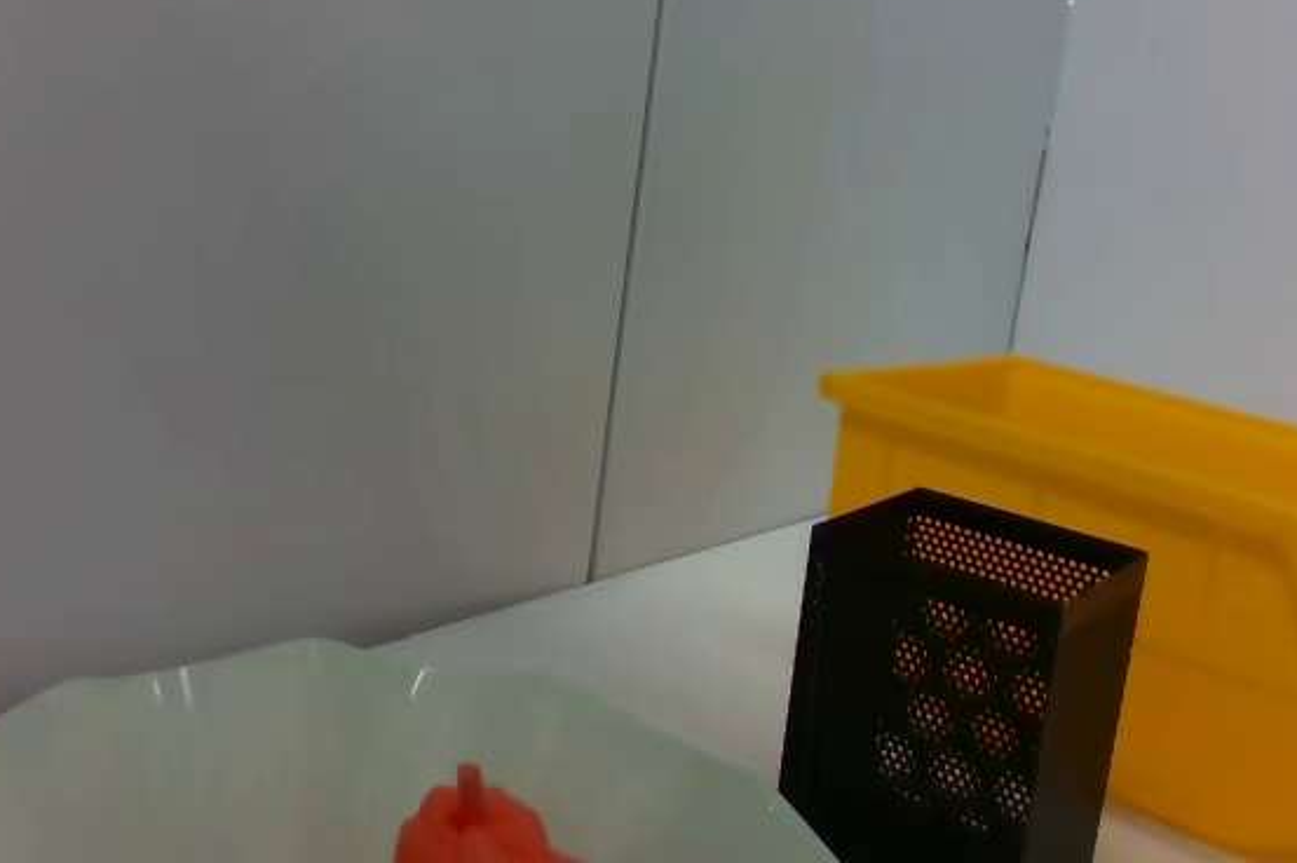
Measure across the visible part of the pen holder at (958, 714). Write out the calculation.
Physical size ≈ 9.1 cm
Opposite edges: (796, 664), (1119, 707)
Size in pixels = sqrt((1119 - 796)^2 + (707 - 664)^2) = 326 px
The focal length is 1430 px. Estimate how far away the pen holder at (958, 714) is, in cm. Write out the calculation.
Distance from the camera = focal length * physical size / size in pixels = 1430 * 9.1 / 326 = 39.9 cm
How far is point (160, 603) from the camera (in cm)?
48.8
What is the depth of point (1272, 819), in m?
0.454
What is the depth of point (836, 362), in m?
0.776
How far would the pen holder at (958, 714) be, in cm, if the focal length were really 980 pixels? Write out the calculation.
Distance from the camera = focal length * physical size / size in pixels = 980 * 9.1 / 326 = 27.4 cm
